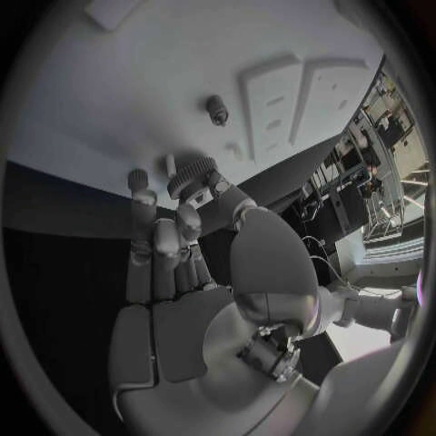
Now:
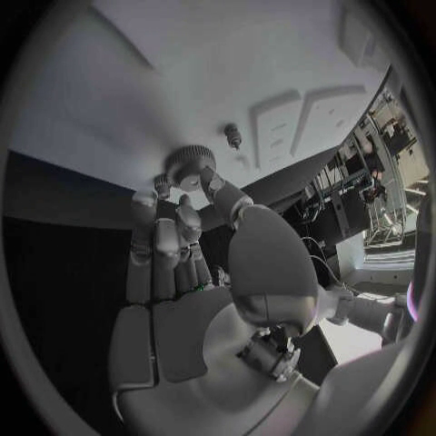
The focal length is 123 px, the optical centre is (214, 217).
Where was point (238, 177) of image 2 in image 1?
[231, 172]
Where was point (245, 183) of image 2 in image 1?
[240, 180]
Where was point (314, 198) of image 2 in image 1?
[312, 196]
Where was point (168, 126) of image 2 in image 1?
[134, 103]
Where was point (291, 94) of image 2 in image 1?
[288, 58]
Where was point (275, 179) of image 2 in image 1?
[273, 175]
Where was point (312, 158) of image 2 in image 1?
[313, 149]
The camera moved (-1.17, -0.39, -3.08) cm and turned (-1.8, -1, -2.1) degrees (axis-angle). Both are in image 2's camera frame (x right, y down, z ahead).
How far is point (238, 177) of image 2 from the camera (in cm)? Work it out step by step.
Same point in image 1: (231, 172)
Lens distortion: too large to triangulate
Depth by eye ~ 21.2 cm
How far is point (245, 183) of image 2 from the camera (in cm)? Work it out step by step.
Same point in image 1: (240, 180)
Lens distortion: too large to triangulate
Depth by eye ~ 24.8 cm
